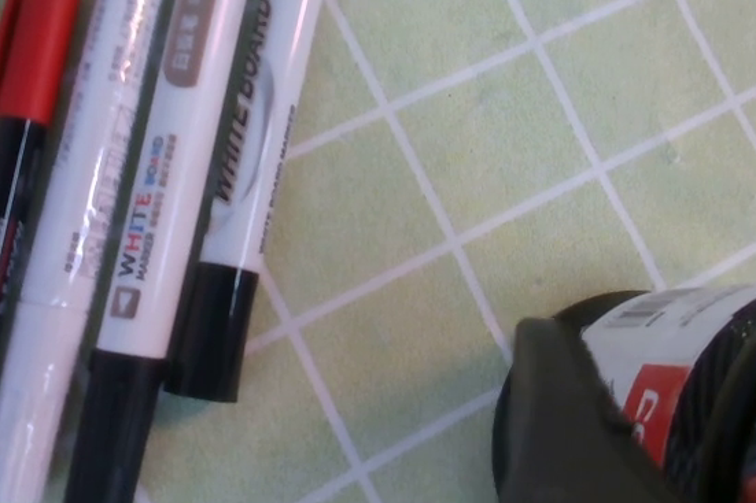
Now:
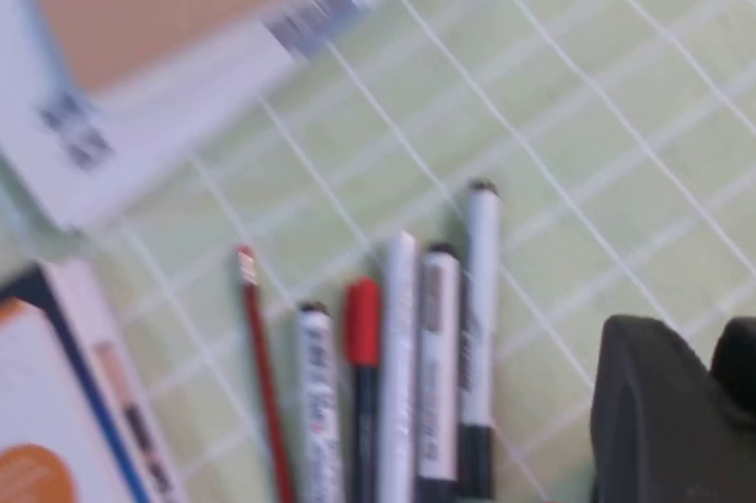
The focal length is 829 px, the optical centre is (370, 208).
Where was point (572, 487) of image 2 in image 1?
[376, 395]
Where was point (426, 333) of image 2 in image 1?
[163, 84]
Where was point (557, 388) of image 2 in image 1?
[384, 226]
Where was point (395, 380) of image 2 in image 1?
[83, 158]
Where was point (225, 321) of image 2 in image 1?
out of view
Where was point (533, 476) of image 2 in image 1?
[312, 369]
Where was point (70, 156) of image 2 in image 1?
out of view
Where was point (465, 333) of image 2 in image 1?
[241, 98]
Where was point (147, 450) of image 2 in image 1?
out of view
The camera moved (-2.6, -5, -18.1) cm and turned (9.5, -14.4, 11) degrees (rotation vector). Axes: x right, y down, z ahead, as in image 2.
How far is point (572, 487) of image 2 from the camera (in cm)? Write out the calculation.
Match in image 1: (376, 395)
Lens distortion: small
Without the rotation = (376, 395) rotated by (-9.5, 14.4, -11) degrees = (649, 531)
Shift in x = 649 - 572 = 77 px
Pixels from centre = 649 - 370 = 279 px
Depth = (focal length · move right - pixels from centre · move ahead) / shift = (829 · (-2.6) - 279 · (-18.1)) / 77 = (-2155.4 - (-5049.9)) / 77 = 2894.5 / 77 = 37.6 cm
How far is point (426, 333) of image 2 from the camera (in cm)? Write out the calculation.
Match in image 1: (163, 84)
Lens distortion: small
Without the rotation = (163, 84) rotated by (-9.5, 14.4, -11) degrees = (370, 244)
Shift in y = 244 - 333 = -89 px
Pixels from centre = 244 - 208 = 36 px
Depth = (focal length · move down - pixels from centre · move ahead) / shift = (829 · (-5) - 36 · (-18.1)) / (-89) = (-4145 - (-651.6)) / (-89) = -3493.4 / (-89) = 39.3 cm
